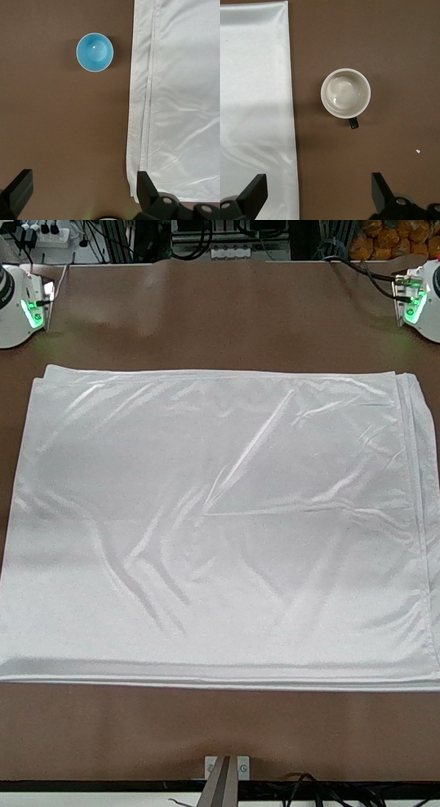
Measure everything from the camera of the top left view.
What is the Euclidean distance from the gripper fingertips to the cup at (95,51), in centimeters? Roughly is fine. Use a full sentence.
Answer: From the end effector fingertips to the cup at (95,51) it is 34 cm.
